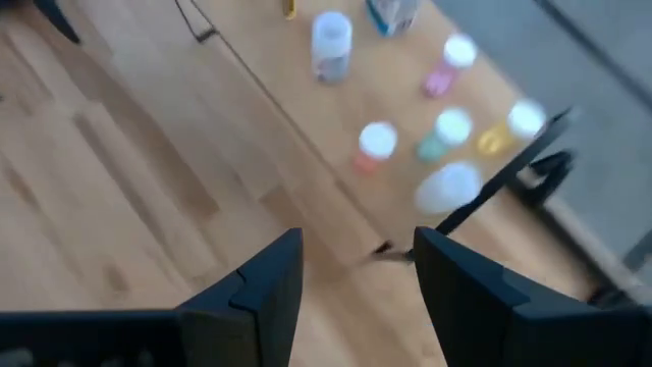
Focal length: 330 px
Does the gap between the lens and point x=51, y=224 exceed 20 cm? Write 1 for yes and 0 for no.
1

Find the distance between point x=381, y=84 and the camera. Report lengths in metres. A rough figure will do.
It's 0.32 m away.

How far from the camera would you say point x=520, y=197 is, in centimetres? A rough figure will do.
I'd estimate 46 cm.

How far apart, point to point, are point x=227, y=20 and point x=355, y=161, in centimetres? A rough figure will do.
Best guess: 19 cm.

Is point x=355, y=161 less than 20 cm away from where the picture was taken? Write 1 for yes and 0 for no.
0

